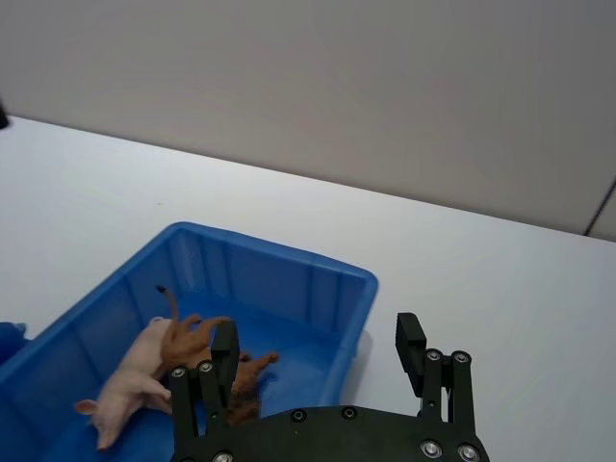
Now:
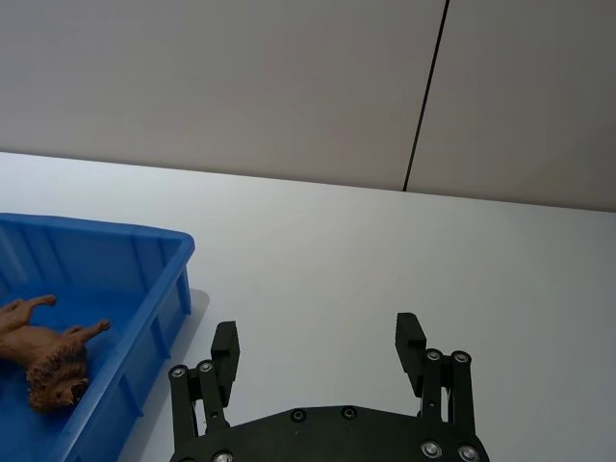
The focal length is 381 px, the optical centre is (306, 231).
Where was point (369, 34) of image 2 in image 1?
[588, 49]
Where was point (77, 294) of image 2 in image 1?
[239, 311]
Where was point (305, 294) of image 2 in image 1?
[482, 353]
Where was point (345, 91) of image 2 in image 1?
[537, 115]
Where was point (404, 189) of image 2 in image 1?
[586, 233]
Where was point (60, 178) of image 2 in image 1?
[215, 180]
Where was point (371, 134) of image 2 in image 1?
[558, 166]
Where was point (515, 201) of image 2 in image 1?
out of view
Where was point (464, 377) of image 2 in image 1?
on the gripper
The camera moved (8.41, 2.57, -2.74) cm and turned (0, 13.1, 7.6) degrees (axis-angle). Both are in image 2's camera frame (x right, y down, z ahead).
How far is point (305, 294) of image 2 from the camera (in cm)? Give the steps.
In image 1: (482, 353)
Lens distortion: small
With the camera's turn undone = (482, 353) rotated by (0, -13.1, -7.6) degrees = (398, 327)
Shift in x = 398 - 305 = 93 px
Pixels from centre = 398 - 306 = 92 px
Depth = (focal length * move right - pixels from centre * move ahead) / shift = (381 * 8.41 - 92 * (-2.74)) / 93 = (3204.21 - (-252.08)) / 93 = 3456.29 / 93 = 37.2 cm
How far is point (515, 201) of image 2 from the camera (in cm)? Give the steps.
In image 1: out of view, so can't triangulate
Depth ≈ 54.0 cm
